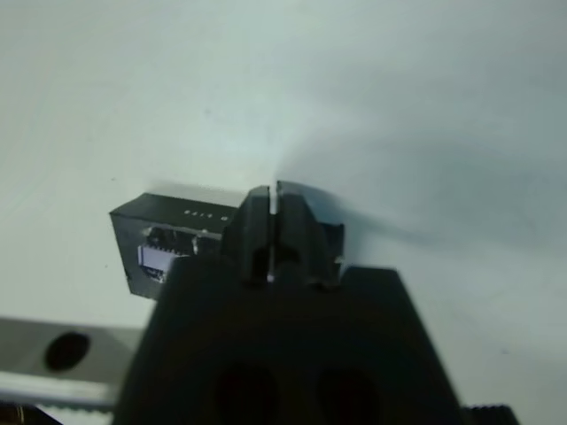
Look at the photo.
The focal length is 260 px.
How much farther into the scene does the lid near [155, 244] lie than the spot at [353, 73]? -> approximately 3.1 cm
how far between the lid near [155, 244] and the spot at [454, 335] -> approximately 16.3 cm
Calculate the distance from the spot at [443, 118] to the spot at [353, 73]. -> approximately 3.9 cm
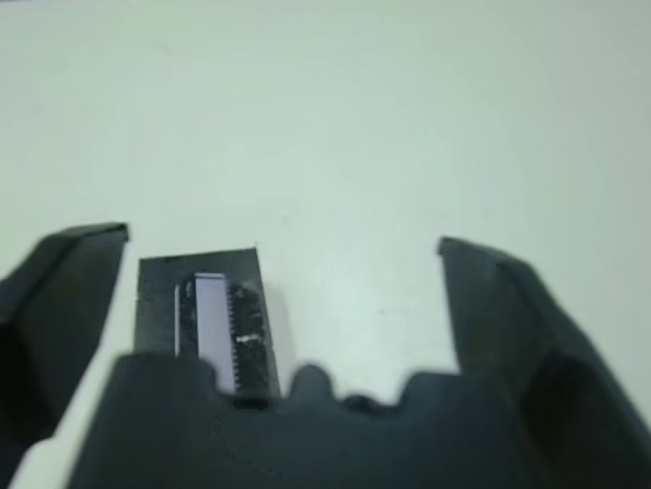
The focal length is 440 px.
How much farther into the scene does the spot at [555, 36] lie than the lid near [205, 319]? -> approximately 28.7 cm
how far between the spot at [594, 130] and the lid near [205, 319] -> approximately 32.4 cm
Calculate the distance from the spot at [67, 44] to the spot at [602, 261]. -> approximately 45.4 cm
